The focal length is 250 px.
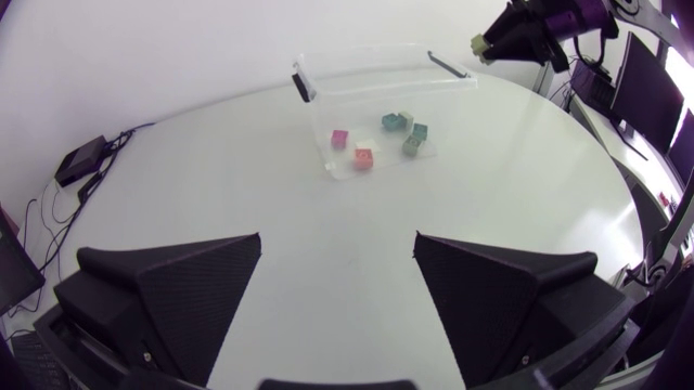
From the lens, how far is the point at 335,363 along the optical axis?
0.748 feet

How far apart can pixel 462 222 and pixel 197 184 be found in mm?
486

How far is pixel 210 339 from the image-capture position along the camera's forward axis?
2.33 inches

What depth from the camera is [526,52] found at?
0.608ft

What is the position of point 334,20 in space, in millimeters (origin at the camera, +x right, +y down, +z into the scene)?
(-7, -445, 597)

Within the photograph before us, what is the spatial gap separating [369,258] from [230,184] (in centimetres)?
28.0

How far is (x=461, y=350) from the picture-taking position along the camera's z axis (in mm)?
60

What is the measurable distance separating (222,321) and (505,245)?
0.406m

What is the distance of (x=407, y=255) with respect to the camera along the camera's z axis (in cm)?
32.6

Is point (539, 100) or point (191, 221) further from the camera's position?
point (539, 100)

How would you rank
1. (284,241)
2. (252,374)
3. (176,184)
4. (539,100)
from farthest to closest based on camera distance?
(539,100), (176,184), (284,241), (252,374)

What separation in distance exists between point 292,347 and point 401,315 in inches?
5.56

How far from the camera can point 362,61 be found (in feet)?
1.431

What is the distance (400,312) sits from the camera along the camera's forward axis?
270 mm

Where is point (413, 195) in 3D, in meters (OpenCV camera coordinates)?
(0.130, 0.032, 0.400)

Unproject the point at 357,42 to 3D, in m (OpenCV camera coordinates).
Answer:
(0.062, -0.408, 0.668)

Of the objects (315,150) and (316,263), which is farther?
(315,150)

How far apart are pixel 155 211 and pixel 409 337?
480mm

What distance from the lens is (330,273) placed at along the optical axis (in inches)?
12.31

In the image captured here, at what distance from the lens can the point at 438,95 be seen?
339 mm

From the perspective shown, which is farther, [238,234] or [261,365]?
[238,234]

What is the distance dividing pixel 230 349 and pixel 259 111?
53.8 cm

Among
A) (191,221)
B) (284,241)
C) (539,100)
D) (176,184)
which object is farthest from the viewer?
(539,100)
